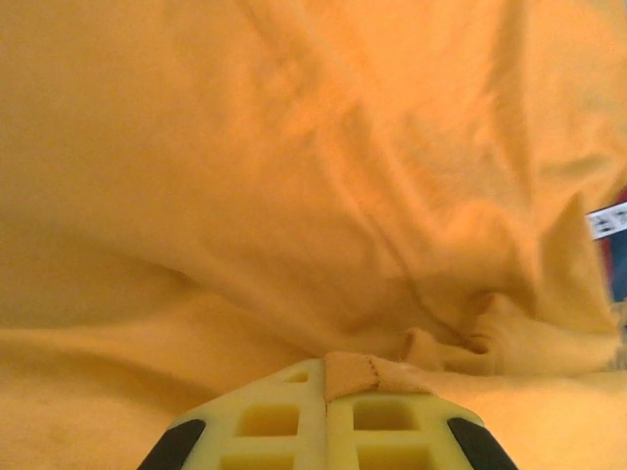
> Find the distance between the surface at (560, 146) and the little white tag located at (606, 221). [inches] Digits only.
2.6
> Is the little white tag located at (606, 221) more distant from the camera than 24 inches? (Y/N)
N
> How far is the surface at (529, 110) from me, looking through this camera in inches? Digits only.
8.8
> Which sits closer to the camera, the surface at (365, 134) or the surface at (199, 28), in this frame?
surface at (199, 28)
> Which one is closer up, the surface at (560, 146) or the surface at (141, 196)?
surface at (141, 196)
> what is distance of the surface at (17, 67) to the camera
[inches] Digits only.
4.7
> I want to know how far the surface at (0, 363) is from the camera. [inches] Digits only.
4.7
> Kindly provide the distance between the surface at (365, 134) and the surface at (17, 67). [inches] Digits only.
4.9
